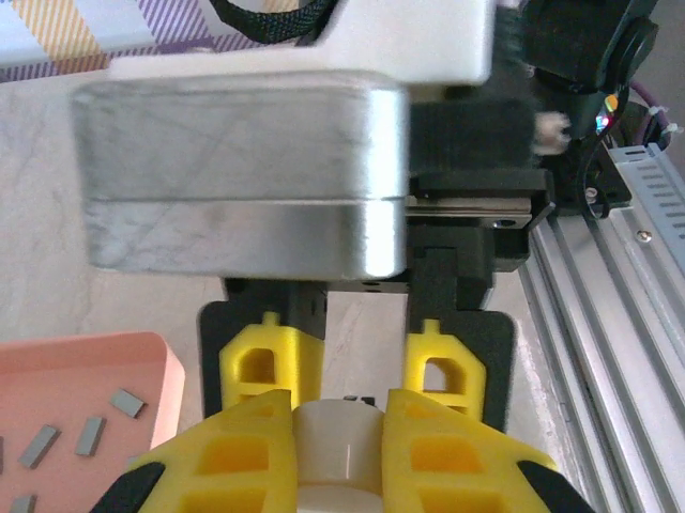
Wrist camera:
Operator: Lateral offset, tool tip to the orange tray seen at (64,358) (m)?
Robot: It's 0.207m left.
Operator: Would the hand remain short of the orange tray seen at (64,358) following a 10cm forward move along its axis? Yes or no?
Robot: Yes.
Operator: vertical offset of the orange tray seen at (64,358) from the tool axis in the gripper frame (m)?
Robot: Shift 0.136m down.
